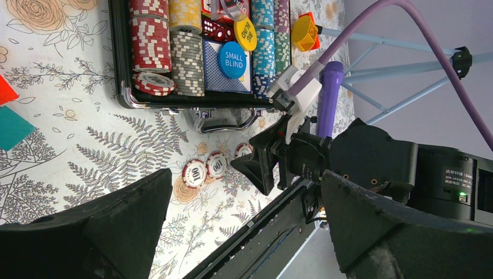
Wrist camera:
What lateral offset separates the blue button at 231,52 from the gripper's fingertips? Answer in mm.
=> 20 millimetres to the left, roughly.
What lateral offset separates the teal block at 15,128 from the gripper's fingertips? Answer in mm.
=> 175 millimetres to the left, roughly.
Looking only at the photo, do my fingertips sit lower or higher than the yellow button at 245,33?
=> In the photo, the fingertips appear lower than the yellow button at 245,33.
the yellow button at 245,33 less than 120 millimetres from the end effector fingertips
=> No
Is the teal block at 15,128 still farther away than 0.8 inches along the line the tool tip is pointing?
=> Yes
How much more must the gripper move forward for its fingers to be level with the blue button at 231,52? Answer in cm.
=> About 23.1 centimetres, forward only.
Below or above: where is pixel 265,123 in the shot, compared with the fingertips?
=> Pixel 265,123 appears above the fingertips in the shot.
